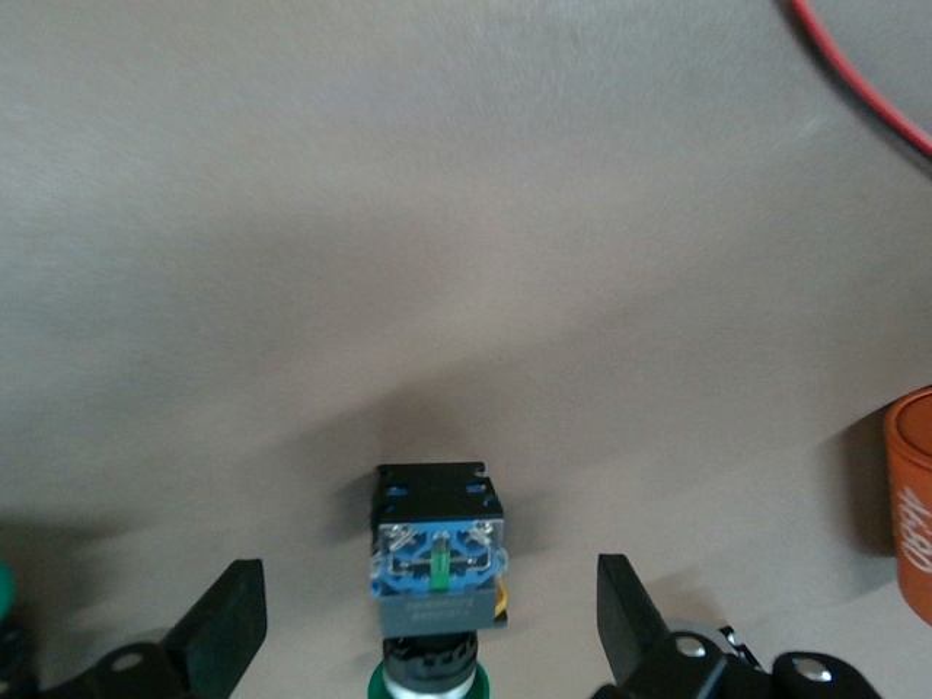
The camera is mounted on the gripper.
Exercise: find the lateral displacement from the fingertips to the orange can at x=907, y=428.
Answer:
Looks like 0.154 meters right.
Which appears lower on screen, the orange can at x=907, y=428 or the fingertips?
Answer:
The fingertips are lower in the picture.
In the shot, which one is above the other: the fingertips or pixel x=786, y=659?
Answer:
In the shot, the fingertips are above pixel x=786, y=659.
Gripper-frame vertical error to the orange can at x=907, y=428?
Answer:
Move the gripper 0.036 meters up.
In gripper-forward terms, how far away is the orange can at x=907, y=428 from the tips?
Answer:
Roughly 0.023 meters.
